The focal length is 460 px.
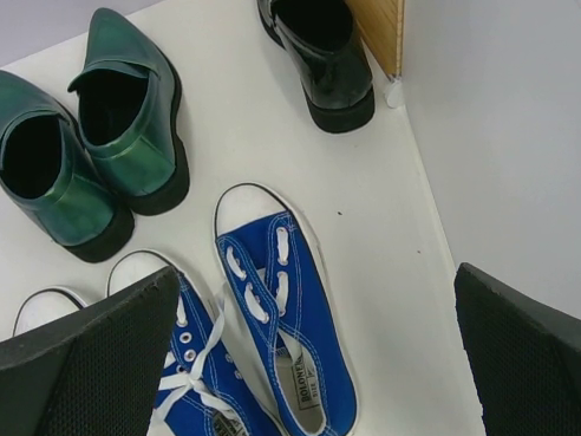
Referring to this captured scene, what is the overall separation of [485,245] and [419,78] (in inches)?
6.93

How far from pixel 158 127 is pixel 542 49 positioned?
0.378m

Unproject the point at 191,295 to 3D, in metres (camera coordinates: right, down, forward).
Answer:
(-0.088, 0.070, 0.422)

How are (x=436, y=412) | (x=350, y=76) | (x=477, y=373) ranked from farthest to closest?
(x=350, y=76) → (x=436, y=412) → (x=477, y=373)

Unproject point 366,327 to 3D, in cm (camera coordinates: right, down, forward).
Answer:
(6.9, 9.9, 41.6)

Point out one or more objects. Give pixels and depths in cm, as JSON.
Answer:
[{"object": "blue canvas sneakers", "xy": [276, 344], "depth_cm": 36.9}]

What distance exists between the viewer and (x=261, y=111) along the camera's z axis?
1.790 ft

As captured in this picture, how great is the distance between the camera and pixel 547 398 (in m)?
0.085

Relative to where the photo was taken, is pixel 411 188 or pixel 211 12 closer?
pixel 411 188

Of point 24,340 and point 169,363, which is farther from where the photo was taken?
point 169,363

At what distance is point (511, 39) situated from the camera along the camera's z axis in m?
0.209

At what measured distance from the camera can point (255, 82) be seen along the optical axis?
22.29 inches

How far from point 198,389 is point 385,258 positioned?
204 millimetres

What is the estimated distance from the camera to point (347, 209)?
47.0 centimetres

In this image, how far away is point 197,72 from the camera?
590 millimetres

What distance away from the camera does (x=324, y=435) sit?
32.3 cm

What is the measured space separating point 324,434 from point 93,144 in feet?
1.072

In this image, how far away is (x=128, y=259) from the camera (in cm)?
44.8
